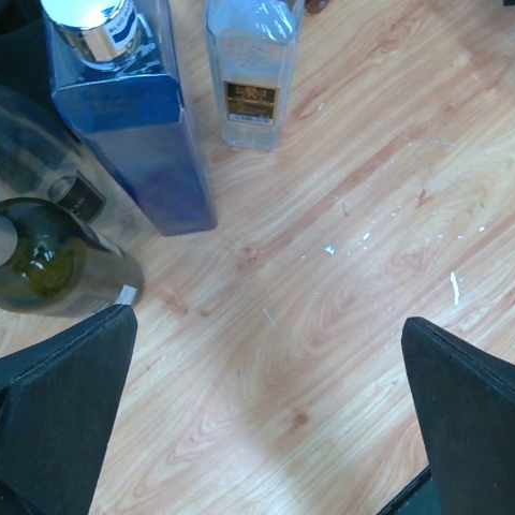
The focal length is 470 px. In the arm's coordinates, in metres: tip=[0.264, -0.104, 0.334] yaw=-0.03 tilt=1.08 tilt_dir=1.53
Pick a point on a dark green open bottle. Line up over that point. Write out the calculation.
Dark green open bottle: pixel (37, 263)
Where the gripper would land: (263, 345)
Error right in the picture ≈ -0.132 m
Error up in the picture ≈ 0.039 m
Picture right, in the arm's axes = (cos(yaw), sin(yaw)) = (cos(-0.03), sin(-0.03)) = (1.000, -0.030)
Picture up, in the arm's axes = (-sin(yaw), cos(yaw)) = (0.030, 1.000)
Move = error right × picture right + error up × picture up = -0.132 × (1.000, -0.030) + 0.039 × (0.030, 1.000) = (-0.131, 0.043) m
Target = tip + move = (0.264, -0.104) + (-0.131, 0.043) = (0.133, -0.061) m
Distance to move = √((-0.131)² + 0.043²) = 0.138 m
Lined up already (within 0.02 m)? 0.138 ≥ 0.02, so no
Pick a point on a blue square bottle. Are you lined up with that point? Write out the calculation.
Blue square bottle: pixel (133, 129)
Where the gripper would land: (263, 345)
Error right in the picture ≈ -0.069 m
Error up in the picture ≈ 0.102 m
Picture right, in the arm's axes = (cos(yaw), sin(yaw)) = (cos(-0.03), sin(-0.03)) = (1.000, -0.030)
Picture up, in the arm's axes = (-sin(yaw), cos(yaw)) = (0.030, 1.000)
Move = error right × picture right + error up × picture up = -0.069 × (1.000, -0.030) + 0.102 × (0.030, 1.000) = (-0.066, 0.104) m
Target = tip + move = (0.264, -0.104) + (-0.066, 0.104) = (0.198, 0.000) m
Distance to move = √((-0.066)² + 0.104²) = 0.123 m
Lined up (within 0.02 m)? 0.123 ≥ 0.02, so no
